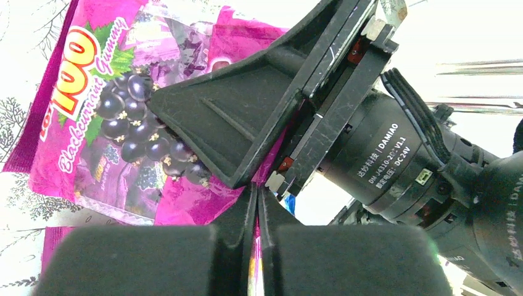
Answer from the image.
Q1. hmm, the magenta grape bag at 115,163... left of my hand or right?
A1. Left

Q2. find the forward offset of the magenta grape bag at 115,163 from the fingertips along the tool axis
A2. ~1.5 centimeters

